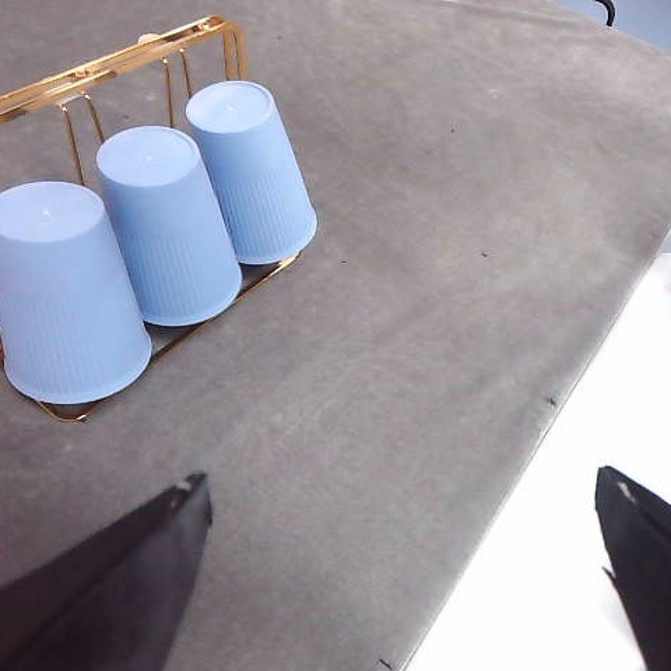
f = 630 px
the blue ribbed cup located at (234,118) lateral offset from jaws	Left 109 mm
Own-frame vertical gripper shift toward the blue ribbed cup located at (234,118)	Up
